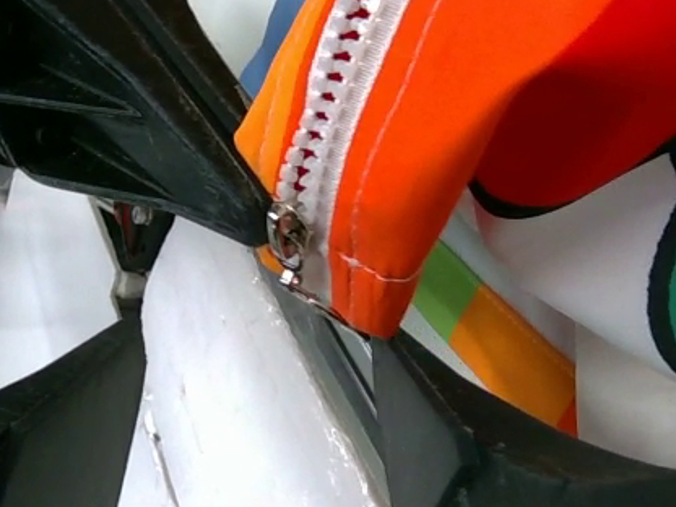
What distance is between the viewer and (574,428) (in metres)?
0.158

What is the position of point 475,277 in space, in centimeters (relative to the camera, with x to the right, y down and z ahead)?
(3.8, 0.7, 18.4)

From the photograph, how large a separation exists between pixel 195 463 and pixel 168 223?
0.409ft

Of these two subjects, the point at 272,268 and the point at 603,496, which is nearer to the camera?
the point at 603,496

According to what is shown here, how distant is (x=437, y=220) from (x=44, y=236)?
0.523 metres

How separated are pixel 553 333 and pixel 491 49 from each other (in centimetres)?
9.5

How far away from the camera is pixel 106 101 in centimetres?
13.9

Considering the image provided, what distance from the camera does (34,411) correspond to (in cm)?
8.6

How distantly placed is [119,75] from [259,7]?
0.179 meters

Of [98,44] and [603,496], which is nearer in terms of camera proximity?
[603,496]

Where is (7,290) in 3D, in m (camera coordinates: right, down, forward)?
(-0.361, 0.040, 0.666)

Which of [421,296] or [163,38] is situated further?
[421,296]

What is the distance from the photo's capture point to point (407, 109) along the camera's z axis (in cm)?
9.8

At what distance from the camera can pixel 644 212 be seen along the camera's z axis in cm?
10.6

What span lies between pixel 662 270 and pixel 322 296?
0.197ft

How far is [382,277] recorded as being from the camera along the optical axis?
0.117 m

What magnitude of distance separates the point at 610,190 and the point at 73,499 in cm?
10.0

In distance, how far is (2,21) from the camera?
143mm

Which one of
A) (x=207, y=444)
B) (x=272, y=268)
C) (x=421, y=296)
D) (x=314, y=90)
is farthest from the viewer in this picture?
(x=207, y=444)

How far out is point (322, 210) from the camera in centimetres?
11.8

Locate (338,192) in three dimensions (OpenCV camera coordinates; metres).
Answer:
(0.000, -0.011, 0.113)

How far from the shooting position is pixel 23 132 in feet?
0.518

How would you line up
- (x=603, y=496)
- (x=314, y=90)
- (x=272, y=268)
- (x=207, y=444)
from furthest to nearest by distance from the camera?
(x=207, y=444) > (x=272, y=268) > (x=314, y=90) > (x=603, y=496)
